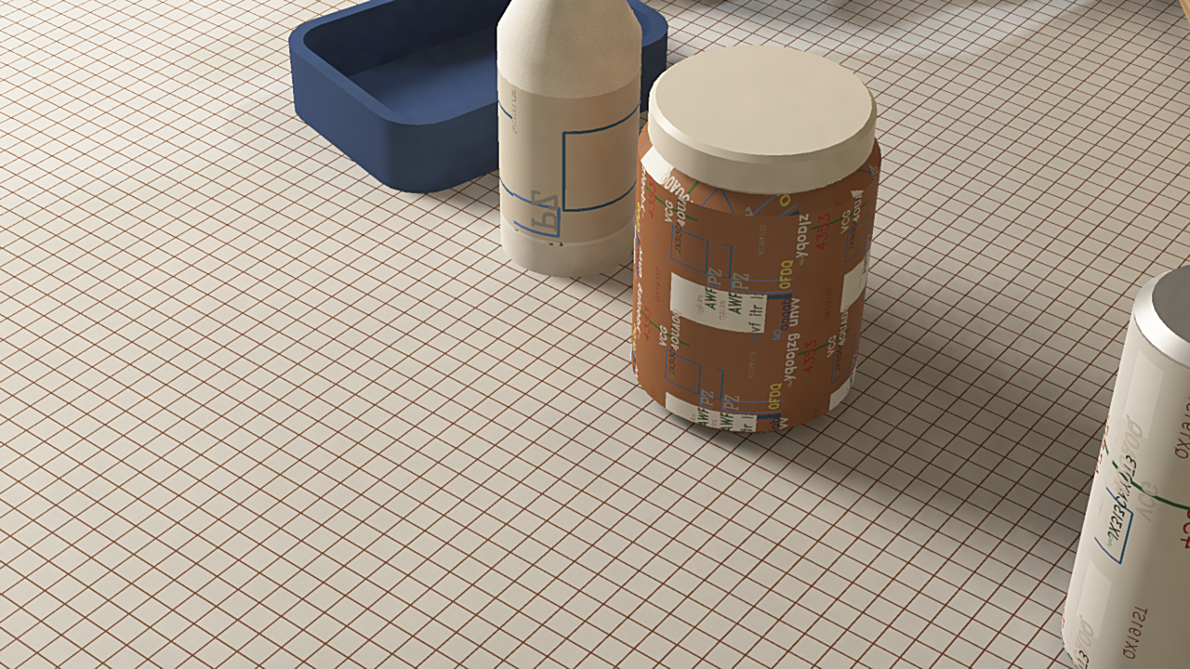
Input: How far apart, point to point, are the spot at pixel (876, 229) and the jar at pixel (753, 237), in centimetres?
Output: roughly 17.5 cm
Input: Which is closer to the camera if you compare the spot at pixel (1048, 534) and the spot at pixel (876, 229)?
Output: the spot at pixel (1048, 534)
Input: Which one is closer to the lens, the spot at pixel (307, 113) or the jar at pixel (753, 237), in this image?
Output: the jar at pixel (753, 237)
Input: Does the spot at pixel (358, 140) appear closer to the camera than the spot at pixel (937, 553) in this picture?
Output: no
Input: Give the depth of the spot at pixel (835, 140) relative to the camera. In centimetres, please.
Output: roughly 62.5 cm
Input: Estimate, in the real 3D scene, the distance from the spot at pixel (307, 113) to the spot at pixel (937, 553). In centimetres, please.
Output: roughly 35.9 cm
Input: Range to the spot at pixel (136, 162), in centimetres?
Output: roughly 82.6 cm
